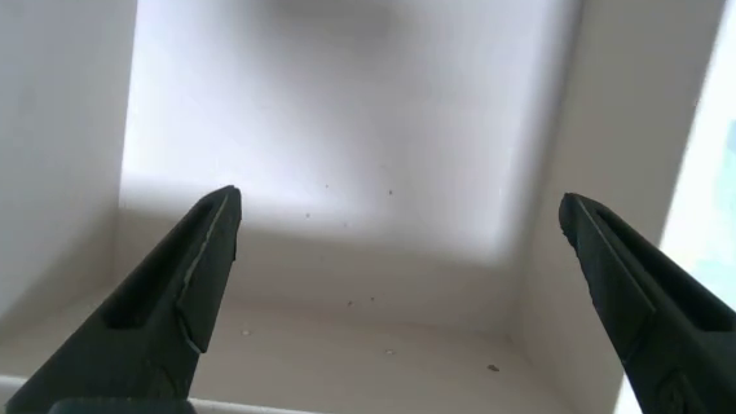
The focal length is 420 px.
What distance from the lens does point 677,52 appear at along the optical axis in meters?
0.222

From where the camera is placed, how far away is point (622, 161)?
0.248m

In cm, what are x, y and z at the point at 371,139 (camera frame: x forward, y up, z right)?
(33.1, 5.3, 0.3)

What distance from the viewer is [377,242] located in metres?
0.340

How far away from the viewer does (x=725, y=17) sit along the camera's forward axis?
0.644 ft

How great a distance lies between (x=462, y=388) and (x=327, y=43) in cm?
26.0

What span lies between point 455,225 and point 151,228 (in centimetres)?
23.9

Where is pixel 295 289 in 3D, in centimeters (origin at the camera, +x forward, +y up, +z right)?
(33.8, -6.6, -5.8)

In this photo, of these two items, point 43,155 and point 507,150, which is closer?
point 43,155

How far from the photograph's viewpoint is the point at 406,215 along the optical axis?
339 millimetres

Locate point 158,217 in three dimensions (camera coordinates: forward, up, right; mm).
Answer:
(326, -8, -162)

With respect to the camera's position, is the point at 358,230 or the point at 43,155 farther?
the point at 358,230

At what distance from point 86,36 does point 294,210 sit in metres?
0.171

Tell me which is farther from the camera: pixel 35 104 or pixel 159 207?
pixel 159 207

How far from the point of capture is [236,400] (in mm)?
215

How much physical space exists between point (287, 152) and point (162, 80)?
10.4 centimetres

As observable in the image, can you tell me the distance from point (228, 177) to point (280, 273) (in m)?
0.085

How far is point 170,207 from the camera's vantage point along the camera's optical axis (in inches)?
12.84

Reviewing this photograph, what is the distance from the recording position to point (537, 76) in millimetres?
336

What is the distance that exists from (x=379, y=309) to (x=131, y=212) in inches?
8.20

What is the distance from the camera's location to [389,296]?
346 millimetres
